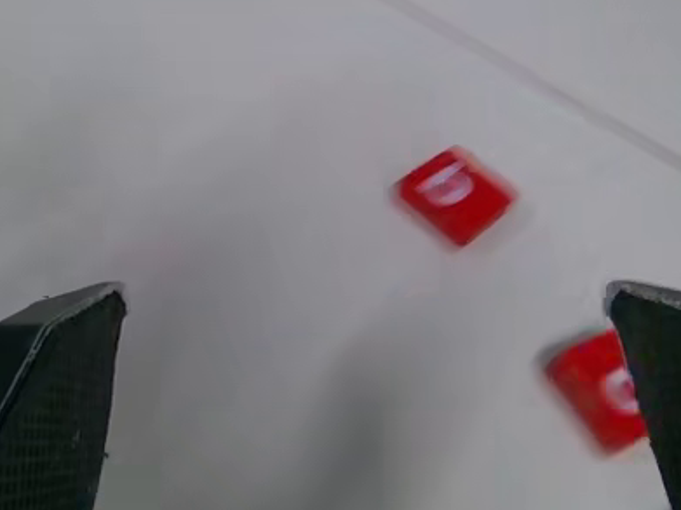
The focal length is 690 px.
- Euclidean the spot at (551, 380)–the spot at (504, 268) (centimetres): 4.2
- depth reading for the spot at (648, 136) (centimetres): 31.3
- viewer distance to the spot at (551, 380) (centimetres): 21.3
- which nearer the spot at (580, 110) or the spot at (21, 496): spot at (21, 496)
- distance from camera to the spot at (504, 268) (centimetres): 23.8
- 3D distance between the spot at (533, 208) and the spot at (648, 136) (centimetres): 8.8
